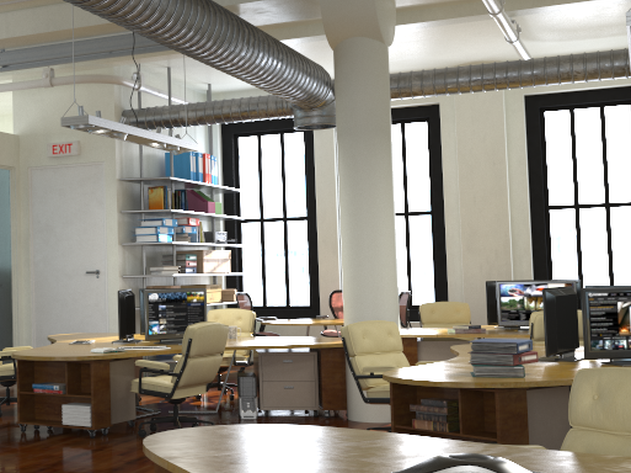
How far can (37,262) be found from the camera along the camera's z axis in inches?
600

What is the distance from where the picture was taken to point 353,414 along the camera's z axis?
11.1 m

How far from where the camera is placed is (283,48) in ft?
36.8

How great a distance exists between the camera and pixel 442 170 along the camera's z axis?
58.2 ft

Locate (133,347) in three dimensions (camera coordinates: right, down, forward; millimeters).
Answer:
(-1693, 1069, 10387)

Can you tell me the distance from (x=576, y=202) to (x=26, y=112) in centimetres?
806

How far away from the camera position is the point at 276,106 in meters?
14.6

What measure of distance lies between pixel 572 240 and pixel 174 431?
20.3 metres

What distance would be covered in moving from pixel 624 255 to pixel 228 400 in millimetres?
13835

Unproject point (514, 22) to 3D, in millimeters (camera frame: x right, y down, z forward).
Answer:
(2345, -2630, 14524)

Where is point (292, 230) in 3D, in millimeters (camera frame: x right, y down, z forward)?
(-517, -117, 24166)

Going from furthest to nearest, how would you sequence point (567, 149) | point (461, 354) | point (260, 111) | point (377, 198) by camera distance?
point (567, 149), point (260, 111), point (377, 198), point (461, 354)

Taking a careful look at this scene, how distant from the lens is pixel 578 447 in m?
5.22

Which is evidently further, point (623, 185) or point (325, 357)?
point (623, 185)

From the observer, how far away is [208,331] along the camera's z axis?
380 inches

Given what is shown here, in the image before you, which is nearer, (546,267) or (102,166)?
(102,166)

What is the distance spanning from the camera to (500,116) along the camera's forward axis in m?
17.1

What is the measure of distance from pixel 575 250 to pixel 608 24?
10.0 m

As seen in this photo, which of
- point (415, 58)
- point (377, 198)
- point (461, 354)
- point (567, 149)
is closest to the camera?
point (461, 354)

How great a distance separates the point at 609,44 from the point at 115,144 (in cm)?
686

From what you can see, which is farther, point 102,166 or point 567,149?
point 567,149

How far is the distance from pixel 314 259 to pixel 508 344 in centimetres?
1056

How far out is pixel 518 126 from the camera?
56.8ft
